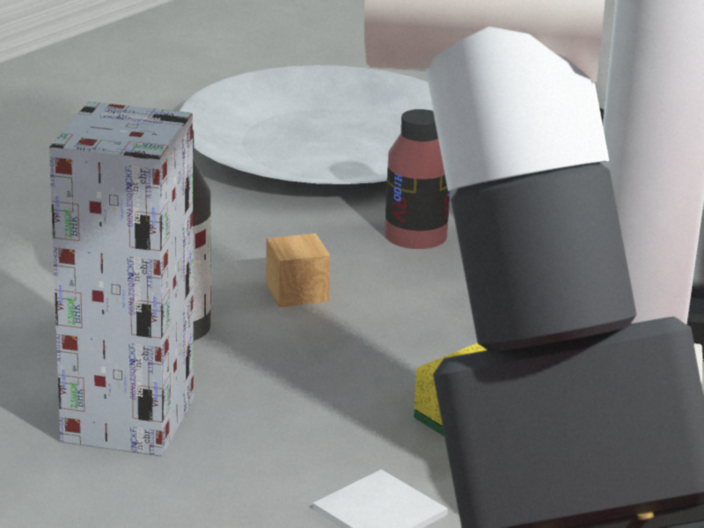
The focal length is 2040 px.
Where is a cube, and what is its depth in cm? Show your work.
Pixel: (297, 269)
Edges: (294, 236), (301, 303)
Span in the image = sqrt((301 - 294)^2 + (303 - 236)^2) = 67 px
Physical span ≈ 4.8 cm
Distance from the camera = focal length * physical span / span in the image = 2040 * 4.8 / 67 = 146.1 cm
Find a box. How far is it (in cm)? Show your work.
Pixel: (123, 275)
Edges: (120, 105), (122, 449)
Span in the image = sqrt((122 - 120)^2 + (449 - 105)^2) = 344 px
Physical span ≈ 21.0 cm
Distance from the camera = focal length * physical span / span in the image = 2040 * 21.0 / 344 = 124.5 cm
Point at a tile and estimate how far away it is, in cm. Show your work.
Pixel: (379, 504)
Edges: (322, 498), (429, 498)
Span in the image = 429 - 322 = 107 px
Physical span ≈ 6.3 cm
Distance from the camera = focal length * physical span / span in the image = 2040 * 6.3 / 107 = 120.1 cm
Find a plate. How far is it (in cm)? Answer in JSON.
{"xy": [306, 121], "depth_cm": 170.6}
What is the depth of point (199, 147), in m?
1.604
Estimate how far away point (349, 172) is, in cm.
161.6
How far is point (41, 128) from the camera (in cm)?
168.5
